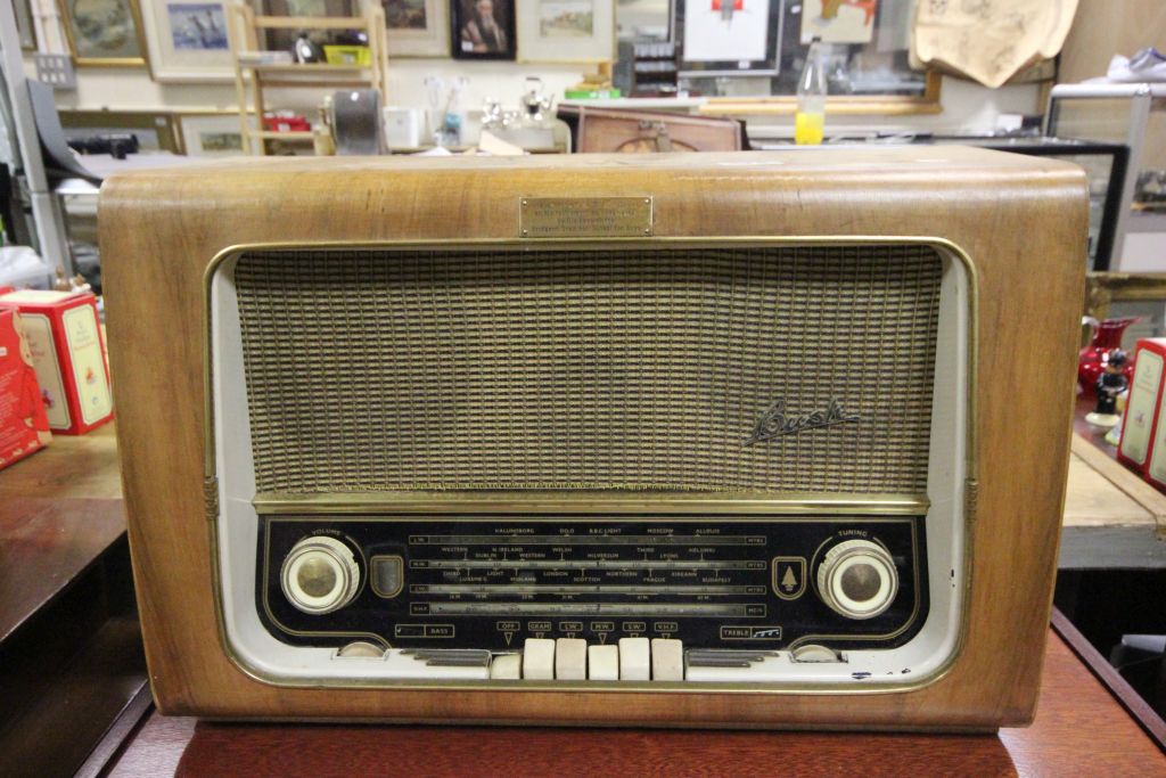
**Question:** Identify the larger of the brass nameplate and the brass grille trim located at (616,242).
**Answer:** the brass grille trim

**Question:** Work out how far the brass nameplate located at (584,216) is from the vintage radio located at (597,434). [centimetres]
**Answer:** approximately 12.3 centimetres

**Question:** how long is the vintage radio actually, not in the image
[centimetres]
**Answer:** approximately 52.8 centimetres

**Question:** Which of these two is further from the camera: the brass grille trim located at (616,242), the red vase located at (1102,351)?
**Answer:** the red vase

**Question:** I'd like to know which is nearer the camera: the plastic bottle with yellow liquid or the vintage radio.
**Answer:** the vintage radio

